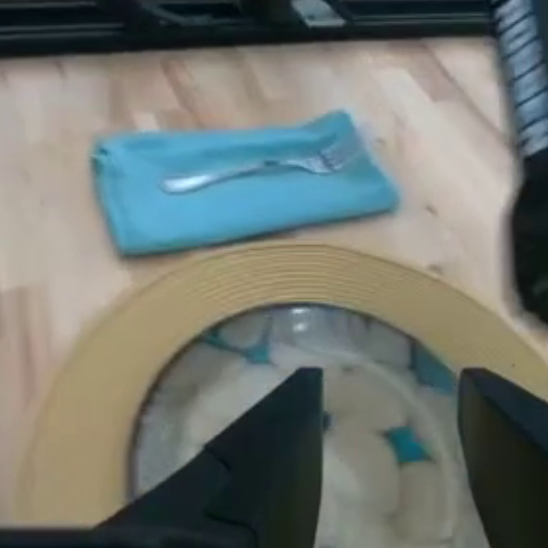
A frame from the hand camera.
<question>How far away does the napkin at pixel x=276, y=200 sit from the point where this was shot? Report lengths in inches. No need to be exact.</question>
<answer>20 inches</answer>
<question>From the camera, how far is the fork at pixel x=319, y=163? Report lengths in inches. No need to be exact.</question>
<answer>22 inches</answer>
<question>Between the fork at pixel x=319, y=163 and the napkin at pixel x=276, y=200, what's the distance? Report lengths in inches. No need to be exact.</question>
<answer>3 inches</answer>
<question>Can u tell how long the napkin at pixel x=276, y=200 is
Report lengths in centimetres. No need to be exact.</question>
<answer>24 centimetres</answer>
